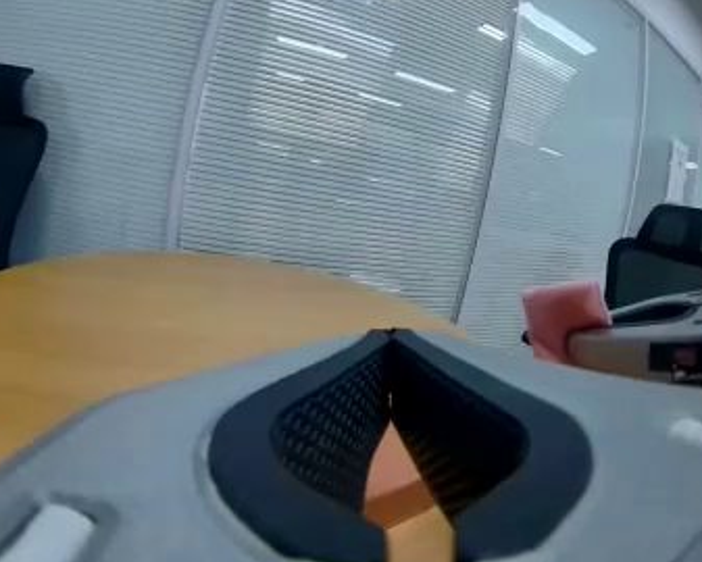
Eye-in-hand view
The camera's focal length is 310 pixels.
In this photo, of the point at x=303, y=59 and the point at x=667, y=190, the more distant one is the point at x=667, y=190.
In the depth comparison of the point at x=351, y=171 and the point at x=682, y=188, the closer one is the point at x=351, y=171.
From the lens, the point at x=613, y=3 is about 92 centimeters away.
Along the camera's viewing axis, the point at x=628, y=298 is 87 centimeters out.
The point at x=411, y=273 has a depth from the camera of 122 centimeters.
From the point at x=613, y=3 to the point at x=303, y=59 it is 183 centimeters.
